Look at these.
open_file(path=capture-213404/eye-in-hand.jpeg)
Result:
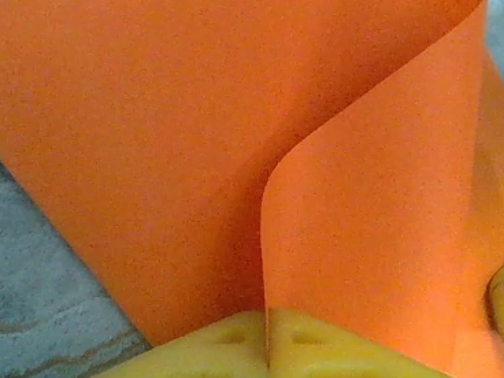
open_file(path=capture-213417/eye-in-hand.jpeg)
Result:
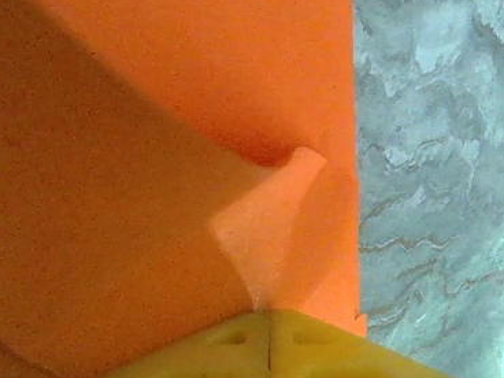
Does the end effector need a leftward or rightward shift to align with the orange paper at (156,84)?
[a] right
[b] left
b
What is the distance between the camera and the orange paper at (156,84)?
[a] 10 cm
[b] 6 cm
b
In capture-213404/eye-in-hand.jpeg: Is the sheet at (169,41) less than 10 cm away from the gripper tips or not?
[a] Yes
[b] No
a
